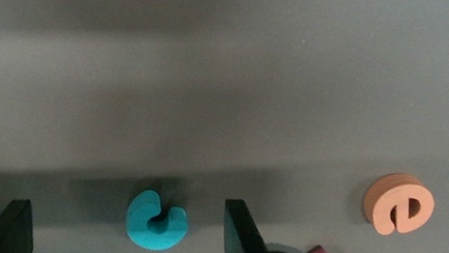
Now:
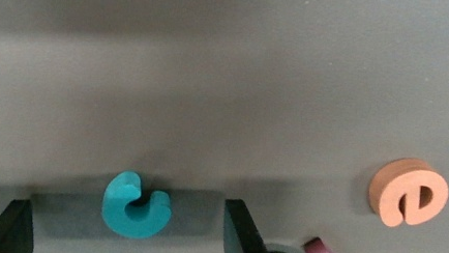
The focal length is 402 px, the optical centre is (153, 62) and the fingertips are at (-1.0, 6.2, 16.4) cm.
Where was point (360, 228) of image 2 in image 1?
[357, 236]
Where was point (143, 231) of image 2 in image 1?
[162, 243]
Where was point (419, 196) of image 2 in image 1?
[408, 207]
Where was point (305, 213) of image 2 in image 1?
[306, 219]
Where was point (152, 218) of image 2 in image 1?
[170, 231]
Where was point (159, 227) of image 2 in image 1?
[176, 239]
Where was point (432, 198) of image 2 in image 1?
[420, 209]
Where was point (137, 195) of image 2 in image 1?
[158, 212]
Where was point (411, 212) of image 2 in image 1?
[401, 221]
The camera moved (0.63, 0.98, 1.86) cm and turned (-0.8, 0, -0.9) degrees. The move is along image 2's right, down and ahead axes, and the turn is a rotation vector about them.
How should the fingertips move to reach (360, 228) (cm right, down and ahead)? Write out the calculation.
Match in image 1: (357, 236)
Lens distortion: small
Corrected for the turn = (357, 236) rotated by (0.8, 0, 0.9) degrees = (353, 233)
Disparity in x = 353 - 360 = -7 px, too small to triangulate
Estimated depth ≈ 15.8 cm
Right of the camera = (x - centre x) * depth / focal length = (360 - 153) * 15.8 / 402 = 8.1 cm
Down from the camera = (y - centre y) * depth / focal length = (228 - 62) * 15.8 / 402 = 6.5 cm
Offset = (right, down, depth) - fingertips = (8.1, 6.5, 15.8) - (-1.0, 6.2, 16.4) = (9.1, 0.3, -0.6) cm
Is that point where the fingertips would close? no
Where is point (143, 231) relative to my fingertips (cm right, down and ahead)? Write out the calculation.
Match in image 1: (162, 243)
Lens distortion: small
Corrected for the turn = (162, 243) rotated by (0.8, 0, 0.9) degrees = (159, 236)
Disparity in x = 159 - 143 = 16 px
Pixels from centre = 159 - 153 = 6 px
Depth = (focal length * move right - pixels from centre * move ahead) / disparity = (402 * 0.63 - 6 * 1.86) / 16 = (253.26 - 11.16) / 16 = 242.1 / 16 = 15.1 cm
Right of the camera = (x - centre x) * depth / focal length = (143 - 153) * 15.1 / 402 = -0.4 cm
Down from the camera = (y - centre y) * depth / focal length = (231 - 62) * 15.1 / 402 = 6.3 cm
Offset = (right, down, depth) - fingertips = (-0.4, 6.3, 15.1) - (-1.0, 6.2, 16.4) = (0.6, 0.1, -1.3) cm
Is that point where the fingertips would close? yes
